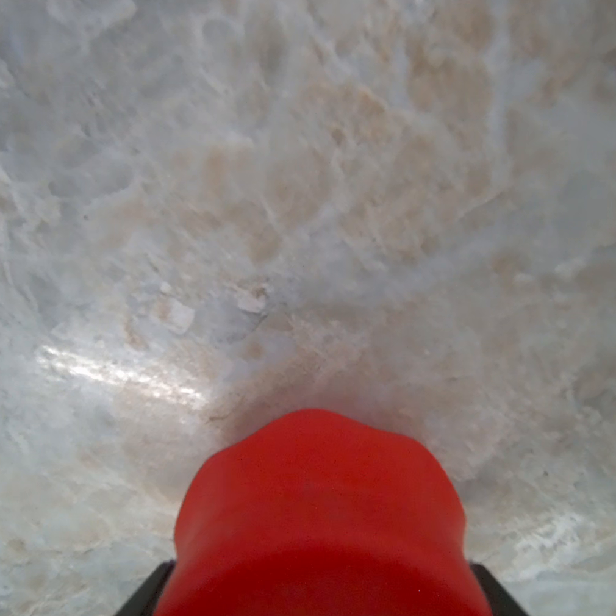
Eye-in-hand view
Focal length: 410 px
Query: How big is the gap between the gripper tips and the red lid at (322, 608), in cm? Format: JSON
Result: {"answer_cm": 3.4}
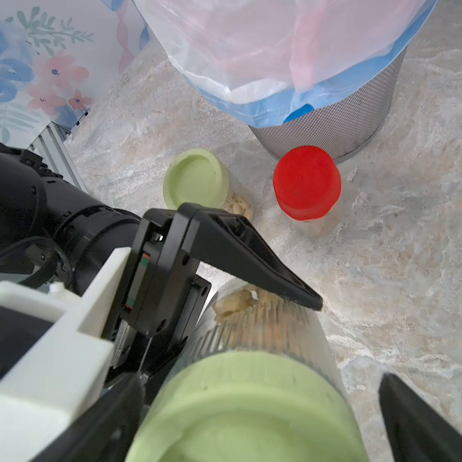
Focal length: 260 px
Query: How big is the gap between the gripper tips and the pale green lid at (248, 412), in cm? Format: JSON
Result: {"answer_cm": 2.0}
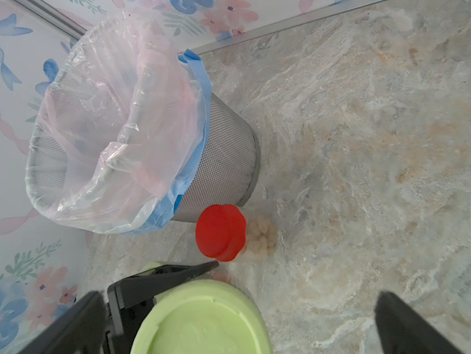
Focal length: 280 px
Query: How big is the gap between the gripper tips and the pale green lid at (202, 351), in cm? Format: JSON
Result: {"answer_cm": 8.0}
